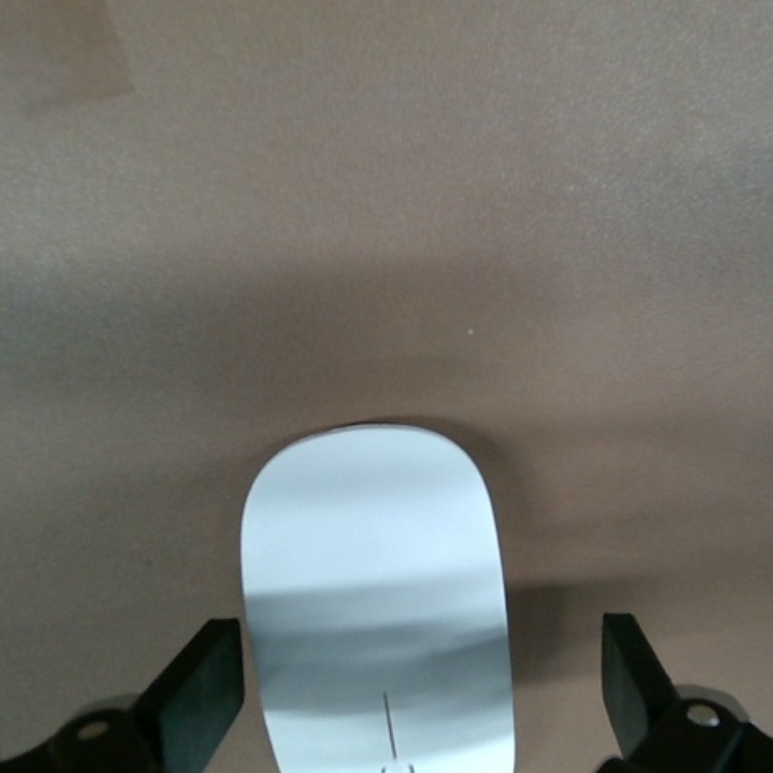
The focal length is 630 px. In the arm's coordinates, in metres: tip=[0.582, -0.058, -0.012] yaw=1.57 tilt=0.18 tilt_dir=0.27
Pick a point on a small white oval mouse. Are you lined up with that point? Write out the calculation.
Small white oval mouse: at (380, 598)
Going straight down, the gripper lands at: (424, 629)
Error right in the picture: about -0.009 m
Error up in the picture: about 0.021 m
Picture right, in the arm's axes = (cos(yaw), sin(yaw)) = (cos(1.57), sin(1.57)) = (0.001, 1.000)
Picture up, in the arm's axes = (-sin(yaw), cos(yaw)) = (-1.000, 0.001)
Move = error right * picture right + error up * picture up = -0.009 * (0.001, 1.000) + 0.021 * (-1.000, 0.001) = (-0.021, -0.009) m
Goal = tip + move = (0.582, -0.058) + (-0.021, -0.009) = (0.561, -0.067) m
Distance to move = sqrt((-0.021)^2 + (-0.009)^2) = 0.023 m
Lined up (within 0.02 m)? 0.023 >= 0.02, so no
